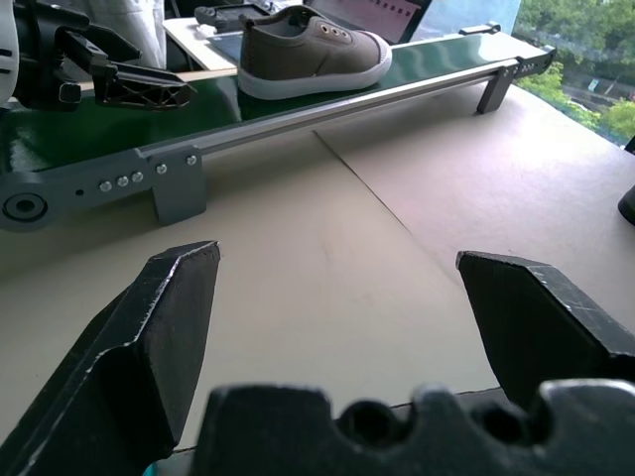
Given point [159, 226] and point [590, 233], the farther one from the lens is point [590, 233].
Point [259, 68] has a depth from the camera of 34 centimeters.
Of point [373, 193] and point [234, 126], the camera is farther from point [373, 193].
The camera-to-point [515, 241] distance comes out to 35 centimeters.
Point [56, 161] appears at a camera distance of 25 centimeters.
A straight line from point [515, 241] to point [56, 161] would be 36 centimeters long.
